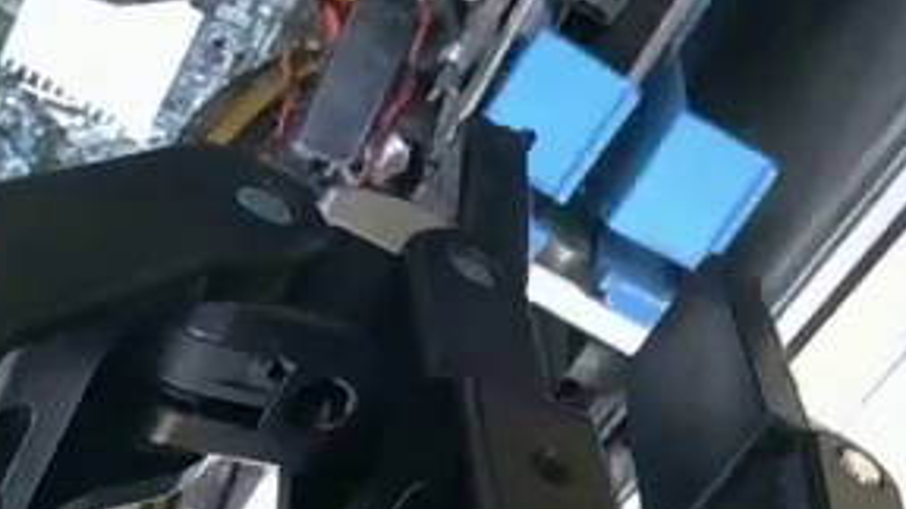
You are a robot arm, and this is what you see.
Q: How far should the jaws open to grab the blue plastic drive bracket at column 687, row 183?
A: I'd put it at 2.4 cm.
